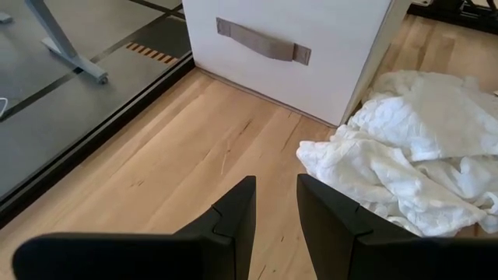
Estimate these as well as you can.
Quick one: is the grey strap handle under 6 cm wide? Yes
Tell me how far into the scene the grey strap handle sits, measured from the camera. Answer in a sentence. I'd estimate 32.5 cm.
